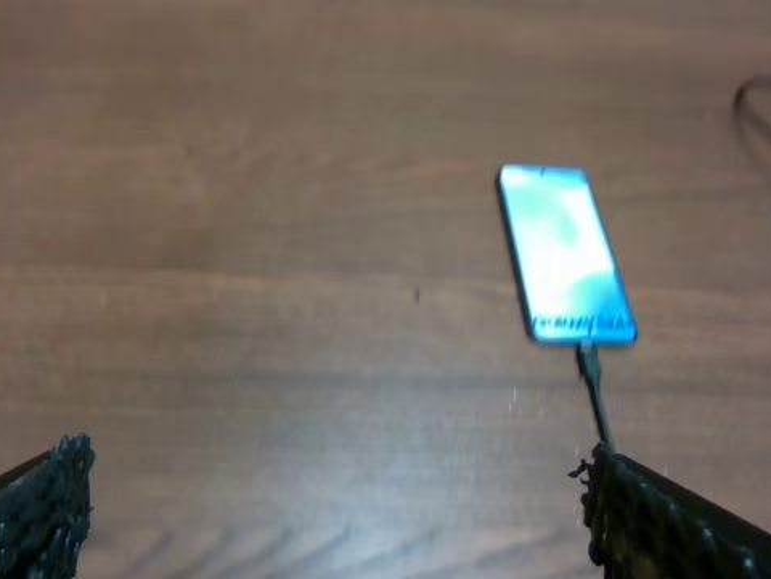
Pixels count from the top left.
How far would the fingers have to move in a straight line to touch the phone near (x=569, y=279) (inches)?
12.7 in.
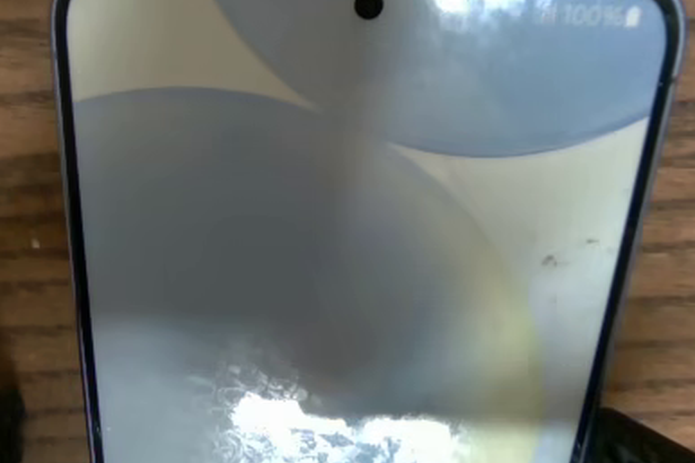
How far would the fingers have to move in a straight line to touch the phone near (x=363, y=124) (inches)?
2.1 in.
